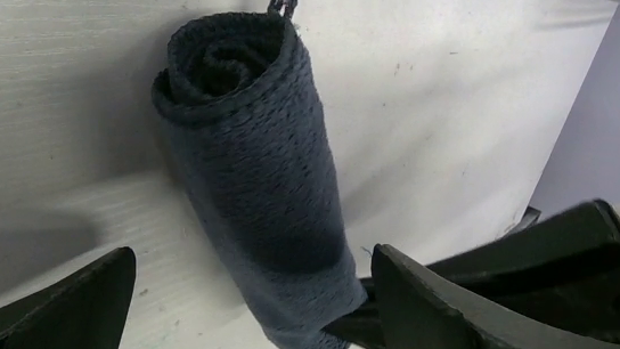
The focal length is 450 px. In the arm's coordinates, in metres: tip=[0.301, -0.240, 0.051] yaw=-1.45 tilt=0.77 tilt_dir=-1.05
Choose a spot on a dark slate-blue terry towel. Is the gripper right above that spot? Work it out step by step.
Dark slate-blue terry towel: pixel (234, 96)
Where the gripper would land: (254, 250)
Gap right in the image ≈ -0.007 m
Gap up in the image ≈ 0.057 m
Image right, in the arm's axes = (cos(yaw), sin(yaw)) = (cos(-1.45), sin(-1.45)) = (0.121, -0.993)
Image up, in the arm's axes = (-sin(yaw), cos(yaw)) = (0.993, 0.121)
Move = gap right × image right + gap up × image up = -0.007 × (0.121, -0.993) + 0.057 × (0.993, 0.121) = (0.056, 0.014) m
New position = tip + move = (0.301, -0.240) + (0.056, 0.014) = (0.357, -0.226) m
Distance to move = √(0.056² + 0.014²) = 0.058 m
Lined up (within 0.02 m)? 0.058 ≥ 0.02, so no
